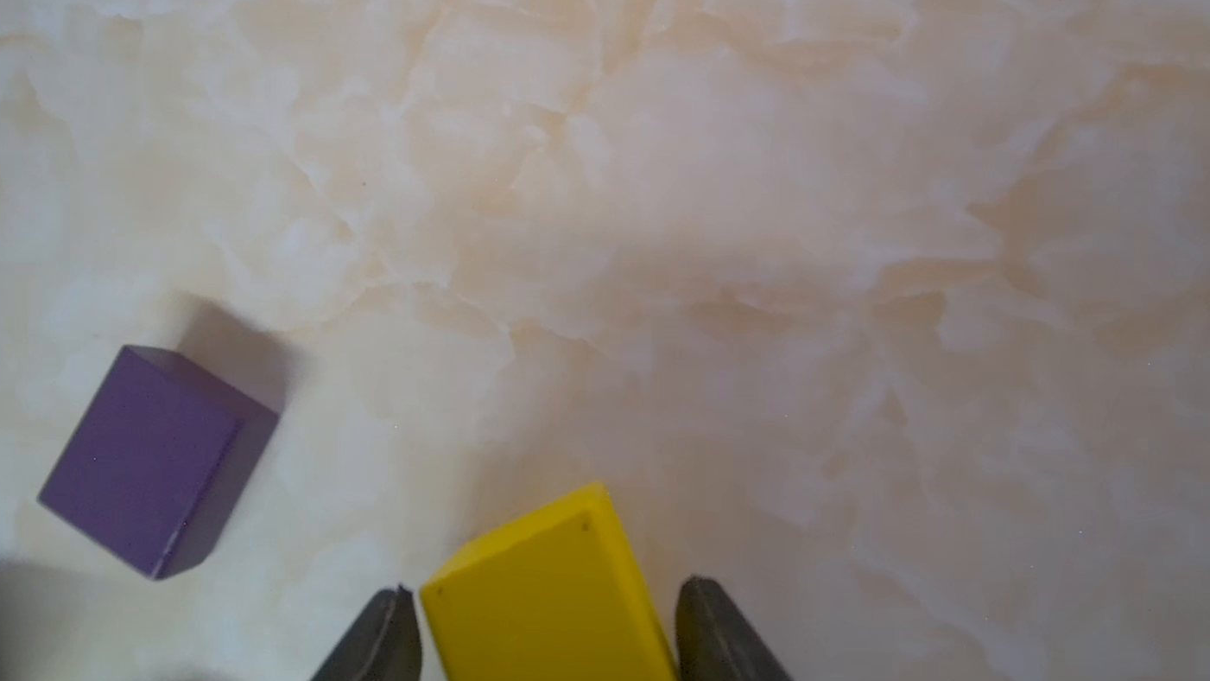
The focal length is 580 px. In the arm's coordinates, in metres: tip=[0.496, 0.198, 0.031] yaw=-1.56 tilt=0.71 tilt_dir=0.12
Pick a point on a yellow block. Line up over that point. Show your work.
Yellow block: pixel (547, 631)
Going straight down, the gripper lands at: (549, 620)
Error right in the picture ~ 0.001 m
Error up in the picture ~ 0.003 m
Picture right, in the arm's axes = (cos(yaw), sin(yaw)) = (cos(-1.56), sin(-1.56)) = (0.011, -1.000)
Picture up, in the arm's axes = (-sin(yaw), cos(yaw)) = (1.000, 0.011)
Move = error right * picture right + error up * picture up = 0.001 * (0.011, -1.000) + 0.003 * (1.000, 0.011) = (0.003, -0.001) m
New position = tip + move = (0.496, 0.198) + (0.003, -0.001) = (0.499, 0.197) m
Distance to move = sqrt(0.003**2 + (-0.001)**2) = 0.003 m
Lined up already (within 0.02 m)? 0.003 < 0.02, so yes
